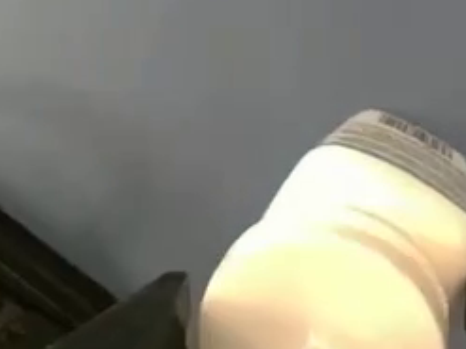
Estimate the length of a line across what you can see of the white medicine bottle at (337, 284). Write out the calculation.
True size ~ 3.1 cm
Edge pixels: (236, 241), (448, 332)
Size in the image = sqrt((448 - 236)**2 + (332 - 241)**2) = 231 px
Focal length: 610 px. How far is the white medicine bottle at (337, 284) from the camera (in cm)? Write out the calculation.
Depth = focal length * true size / size in the image = 610 * 3.1 / 231 = 8.2 cm
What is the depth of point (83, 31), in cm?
17.0
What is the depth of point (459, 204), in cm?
9.8
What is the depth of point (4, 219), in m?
0.192
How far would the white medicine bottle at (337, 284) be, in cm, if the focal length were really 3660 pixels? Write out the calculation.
Depth = focal length * true size / size in the image = 3660 * 3.1 / 231 = 49.1 cm
